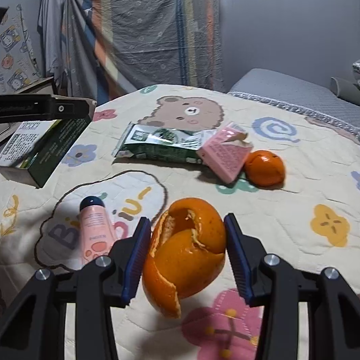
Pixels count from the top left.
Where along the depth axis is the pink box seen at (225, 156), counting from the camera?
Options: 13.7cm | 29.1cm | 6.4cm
29.1cm
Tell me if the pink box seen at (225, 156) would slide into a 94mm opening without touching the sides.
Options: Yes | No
Yes
